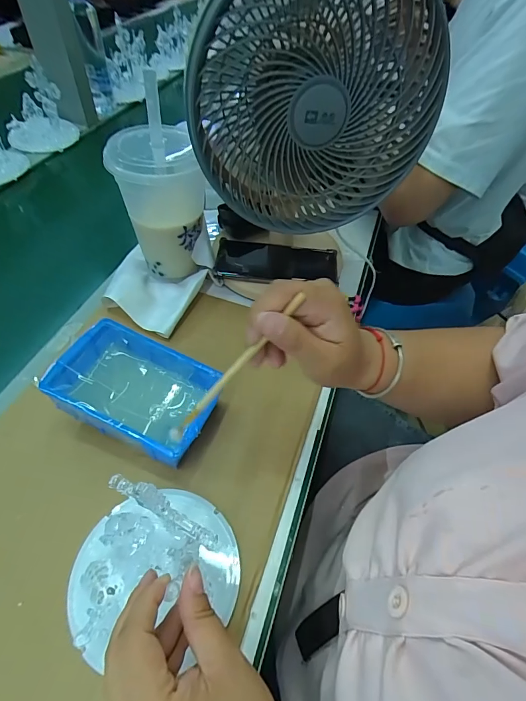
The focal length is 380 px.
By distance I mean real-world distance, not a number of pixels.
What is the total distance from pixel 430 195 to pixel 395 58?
0.753 ft

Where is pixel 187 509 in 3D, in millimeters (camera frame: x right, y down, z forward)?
(-66, 137, 327)

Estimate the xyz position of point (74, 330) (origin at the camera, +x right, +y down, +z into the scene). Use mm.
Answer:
(-235, -25, 472)

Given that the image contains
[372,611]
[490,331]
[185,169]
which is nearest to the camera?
[372,611]

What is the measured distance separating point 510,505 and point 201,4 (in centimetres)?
152.5

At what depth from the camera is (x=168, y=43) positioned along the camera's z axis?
1.074m

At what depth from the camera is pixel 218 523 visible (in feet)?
1.083

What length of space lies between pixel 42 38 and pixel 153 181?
614 mm

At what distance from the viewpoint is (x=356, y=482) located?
46.0 cm

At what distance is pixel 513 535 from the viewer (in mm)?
179

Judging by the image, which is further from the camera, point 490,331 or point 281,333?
point 490,331

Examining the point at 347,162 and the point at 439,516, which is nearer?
the point at 439,516

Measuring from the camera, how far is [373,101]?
0.330 metres

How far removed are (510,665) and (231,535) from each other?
0.713 feet

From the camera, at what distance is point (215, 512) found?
336mm

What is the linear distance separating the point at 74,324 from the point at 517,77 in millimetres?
590

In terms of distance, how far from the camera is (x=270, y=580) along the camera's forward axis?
1.031ft

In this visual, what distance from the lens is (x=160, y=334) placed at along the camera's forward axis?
456 mm

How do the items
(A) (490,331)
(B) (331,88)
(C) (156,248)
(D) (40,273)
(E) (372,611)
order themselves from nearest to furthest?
(E) (372,611) < (B) (331,88) < (A) (490,331) < (C) (156,248) < (D) (40,273)

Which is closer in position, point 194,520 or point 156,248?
point 194,520

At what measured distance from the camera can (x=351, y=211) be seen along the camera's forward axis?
400 mm

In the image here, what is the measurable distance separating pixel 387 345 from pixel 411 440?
22.4cm

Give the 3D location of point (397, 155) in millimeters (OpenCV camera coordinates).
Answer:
(130, -188, 365)
